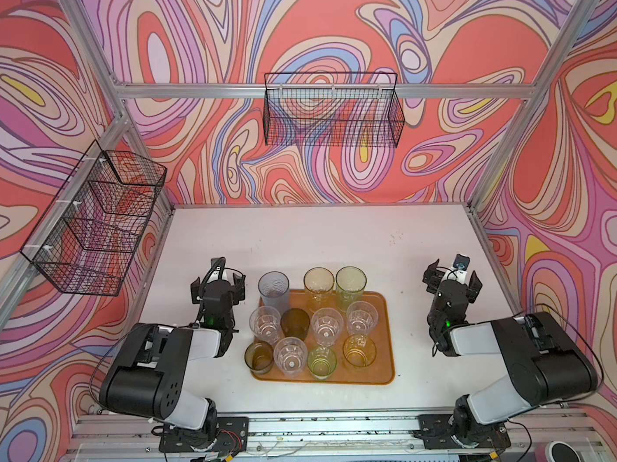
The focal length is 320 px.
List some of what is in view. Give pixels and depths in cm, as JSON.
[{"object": "short amber textured glass", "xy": [259, 355], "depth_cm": 85.5}, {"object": "tall clear glass", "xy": [327, 325], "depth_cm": 91.4}, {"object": "tall olive textured glass", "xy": [295, 322], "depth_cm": 85.3}, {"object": "clear glass", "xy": [362, 317], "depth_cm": 91.6}, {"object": "clear faceted glass", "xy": [264, 323], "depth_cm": 91.3}, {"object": "pale green glass", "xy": [322, 362], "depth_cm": 85.5}]
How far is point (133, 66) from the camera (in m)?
0.871
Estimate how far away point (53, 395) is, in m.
0.701
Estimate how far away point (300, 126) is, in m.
1.031
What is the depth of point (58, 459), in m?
0.714
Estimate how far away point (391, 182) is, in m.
1.202
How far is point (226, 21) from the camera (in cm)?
80.7
